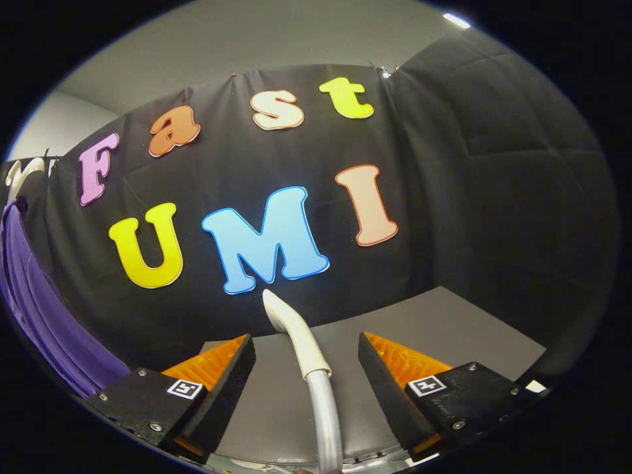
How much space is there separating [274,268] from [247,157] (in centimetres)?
42.7

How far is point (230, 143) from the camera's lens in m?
0.63

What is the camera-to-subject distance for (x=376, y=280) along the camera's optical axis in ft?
2.37

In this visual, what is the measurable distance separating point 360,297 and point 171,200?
75.7 centimetres

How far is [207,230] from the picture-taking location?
0.62m

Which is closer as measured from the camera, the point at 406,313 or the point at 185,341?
the point at 406,313

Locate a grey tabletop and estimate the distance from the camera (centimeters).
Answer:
[456,329], 25.7 centimeters

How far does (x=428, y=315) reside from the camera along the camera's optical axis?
32.5 centimetres

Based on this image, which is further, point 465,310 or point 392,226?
point 392,226

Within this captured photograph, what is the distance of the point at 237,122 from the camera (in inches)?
24.84

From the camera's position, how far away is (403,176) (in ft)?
2.35

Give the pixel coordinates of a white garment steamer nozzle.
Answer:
[290, 324]

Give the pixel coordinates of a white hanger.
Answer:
[18, 172]

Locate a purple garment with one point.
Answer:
[35,296]

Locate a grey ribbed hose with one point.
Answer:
[326,421]

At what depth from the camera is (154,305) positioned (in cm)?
58.2

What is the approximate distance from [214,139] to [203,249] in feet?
1.43

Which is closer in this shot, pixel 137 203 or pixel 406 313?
pixel 406 313

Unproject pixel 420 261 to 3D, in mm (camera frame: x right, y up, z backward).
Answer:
(396, -100, -747)

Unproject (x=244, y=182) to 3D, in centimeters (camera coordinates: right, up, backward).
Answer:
(-22.5, 20.3, -64.2)

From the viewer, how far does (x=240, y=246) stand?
25.19 inches

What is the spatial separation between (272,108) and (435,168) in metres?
0.64
